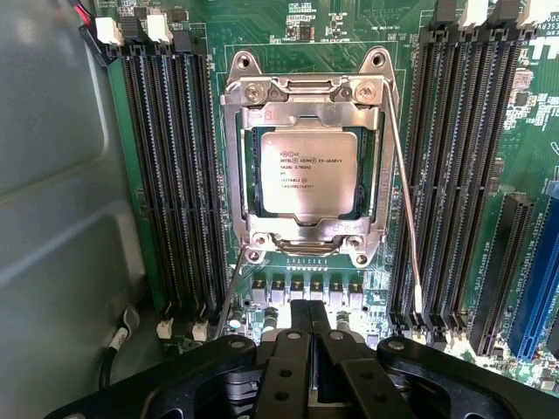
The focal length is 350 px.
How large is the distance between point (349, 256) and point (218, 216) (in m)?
0.071

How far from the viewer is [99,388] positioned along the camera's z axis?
161 mm

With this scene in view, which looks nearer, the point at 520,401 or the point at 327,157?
the point at 520,401

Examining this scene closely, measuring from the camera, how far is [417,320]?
182 millimetres

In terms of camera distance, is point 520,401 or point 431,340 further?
point 431,340

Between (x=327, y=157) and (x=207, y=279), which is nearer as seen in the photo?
(x=327, y=157)

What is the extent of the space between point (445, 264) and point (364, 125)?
0.083 metres

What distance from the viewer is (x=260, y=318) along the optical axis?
0.201 m

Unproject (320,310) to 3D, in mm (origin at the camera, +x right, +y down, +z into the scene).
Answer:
(16, 38, 136)

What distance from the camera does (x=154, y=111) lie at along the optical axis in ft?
0.514

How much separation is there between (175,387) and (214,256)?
0.343 feet

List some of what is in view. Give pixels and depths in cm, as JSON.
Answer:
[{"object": "metal-framed socket", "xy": [301, 92], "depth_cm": 14.5}, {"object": "green motherboard", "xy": [288, 52], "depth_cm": 14.5}]

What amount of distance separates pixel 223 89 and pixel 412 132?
3.37 inches

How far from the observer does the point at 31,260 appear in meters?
0.120

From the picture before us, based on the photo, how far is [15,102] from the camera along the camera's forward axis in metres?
0.111

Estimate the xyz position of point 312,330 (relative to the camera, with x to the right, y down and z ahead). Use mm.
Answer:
(11, 40, 118)

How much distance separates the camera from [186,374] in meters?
0.087

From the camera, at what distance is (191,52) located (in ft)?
0.437
